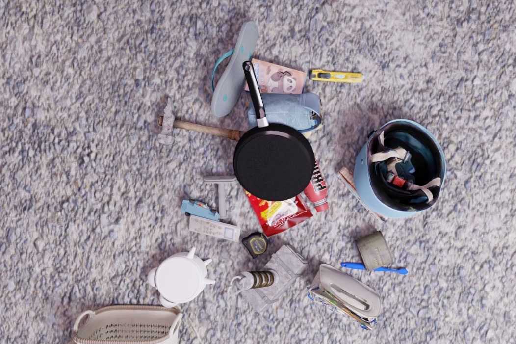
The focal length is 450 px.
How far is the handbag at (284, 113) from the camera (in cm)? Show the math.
Edge pixels: (247, 116), (321, 115)
Physical size across the line of sight ≈ 18.7 cm
Size in the image = √((321 - 247)² + (116 - 115)²) = 74 px
Distance from the camera = focal length × physical size / size in the image = 450 × 18.7 / 74 = 113.7 cm
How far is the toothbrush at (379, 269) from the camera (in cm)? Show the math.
Edge pixels: (340, 264), (408, 272)
Physical size across the line of sight ≈ 18.5 cm
Size in the image = √((408 - 340)² + (272 - 264)²) = 68 px
Distance from the camera = focal length × physical size / size in the image = 450 × 18.5 / 68 = 122.4 cm
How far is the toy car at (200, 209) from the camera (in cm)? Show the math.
Edge pixels: (180, 207), (219, 214)
Physical size across the line of sight ≈ 10.4 cm
Size in the image = √((219 - 180)² + (214 - 207)²) = 40 px
Distance from the camera = focal length × physical size / size in the image = 450 × 10.4 / 40 = 117.0 cm
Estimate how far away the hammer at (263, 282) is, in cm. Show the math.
Edge pixels: (231, 296), (298, 252)
Physical size across the line of sight ≈ 18.8 cm
Size in the image = √((298 - 231)² + (296 - 252)²) = 80 px
Distance from the camera = focal length × physical size / size in the image = 450 × 18.8 / 80 = 105.8 cm
